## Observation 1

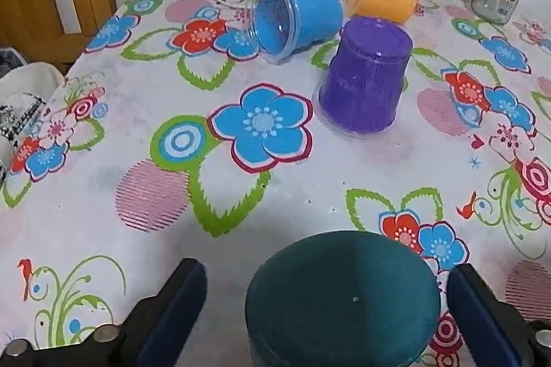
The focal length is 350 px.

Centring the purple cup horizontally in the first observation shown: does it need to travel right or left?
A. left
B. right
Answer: A.
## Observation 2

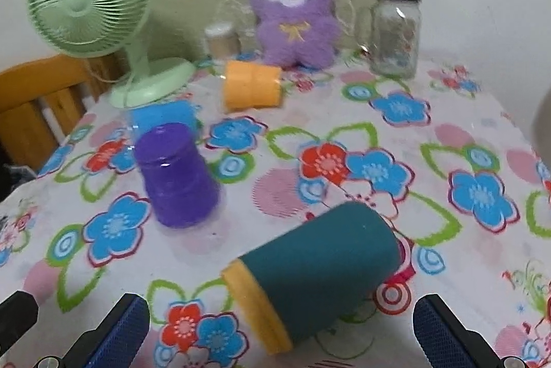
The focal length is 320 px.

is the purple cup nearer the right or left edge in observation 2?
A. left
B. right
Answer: A.
